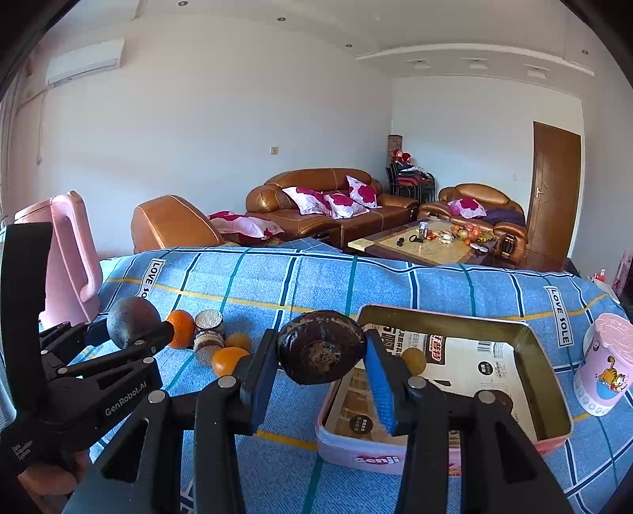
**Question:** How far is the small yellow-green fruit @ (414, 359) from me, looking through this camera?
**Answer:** It's about 20.3 centimeters away.

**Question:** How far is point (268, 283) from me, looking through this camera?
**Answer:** It's about 30.6 centimeters away.

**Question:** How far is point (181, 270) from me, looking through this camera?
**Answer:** It's about 33.0 centimeters away.

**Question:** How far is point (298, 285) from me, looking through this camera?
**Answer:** It's about 30.2 centimeters away.

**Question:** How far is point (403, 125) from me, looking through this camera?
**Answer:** It's about 362.6 centimeters away.

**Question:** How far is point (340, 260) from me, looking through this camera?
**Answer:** It's about 31.7 centimeters away.

